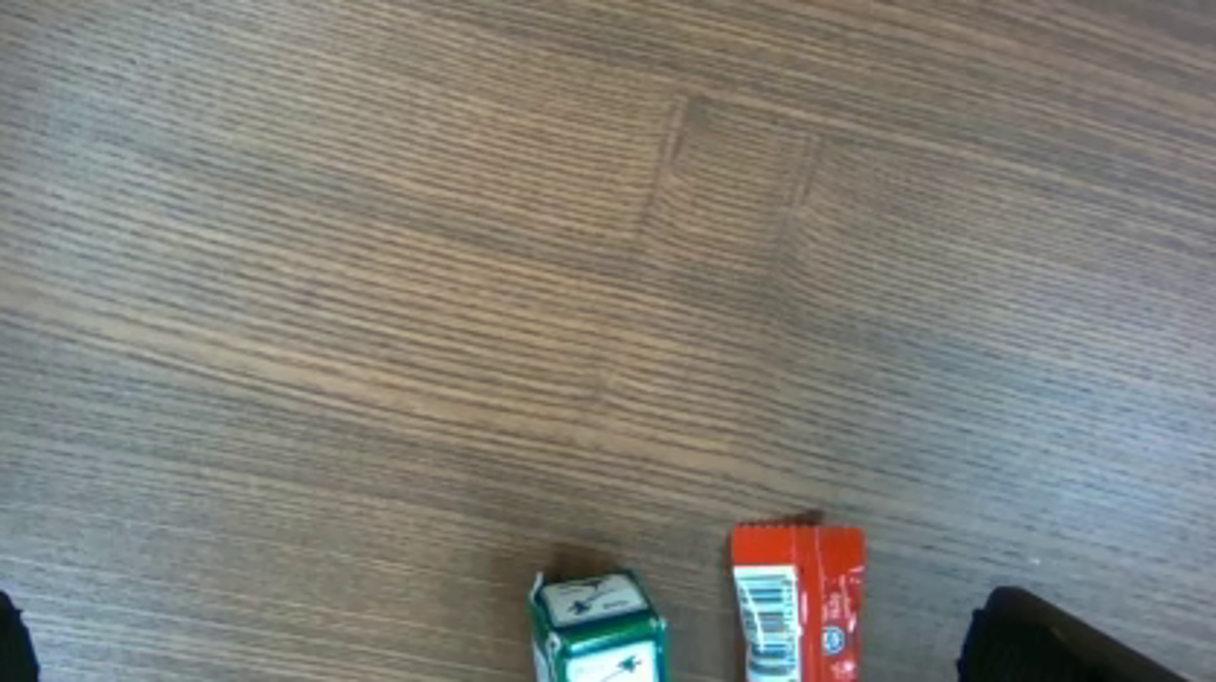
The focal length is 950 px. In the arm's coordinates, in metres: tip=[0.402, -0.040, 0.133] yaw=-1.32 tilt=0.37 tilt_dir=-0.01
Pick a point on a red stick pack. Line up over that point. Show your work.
Red stick pack: pixel (796, 558)
Going straight down, the gripper lands at: (443, 387)
Gap right in the image ≈ 0.093 m
Gap up in the image ≈ -0.045 m
Image right, in the arm's axes = (cos(yaw), sin(yaw)) = (cos(-1.32), sin(-1.32)) = (0.248, -0.969)
Image up, in the arm's axes = (-sin(yaw), cos(yaw)) = (0.969, 0.248)
Move = gap right * image right + gap up * image up = 0.093 * (0.248, -0.969) + (-0.045) * (0.969, 0.248) = (-0.021, -0.101) m
Goal = tip + move = (0.402, -0.040) + (-0.021, -0.101) = (0.381, -0.141) m
Distance to move = sqrt((-0.021)^2 + (-0.101)^2) = 0.103 m
Lined up already (within 0.02 m)? 0.103 >= 0.02, so no
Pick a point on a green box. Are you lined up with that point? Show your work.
Green box: pixel (602, 631)
Going straight down, the gripper lands at: (443, 387)
Gap right in the image ≈ 0.037 m
Gap up in the image ≈ -0.054 m
Image right, in the arm's axes = (cos(yaw), sin(yaw)) = (cos(-1.32), sin(-1.32)) = (0.248, -0.969)
Image up, in the arm's axes = (-sin(yaw), cos(yaw)) = (0.969, 0.248)
Move = gap right * image right + gap up * image up = 0.037 * (0.248, -0.969) + (-0.054) * (0.969, 0.248) = (-0.043, -0.049) m
Goal = tip + move = (0.402, -0.040) + (-0.043, -0.049) = (0.359, -0.089) m
Distance to move = sqrt((-0.043)^2 + (-0.049)^2) = 0.065 m
Lined up (within 0.02 m)? 0.065 >= 0.02, so no
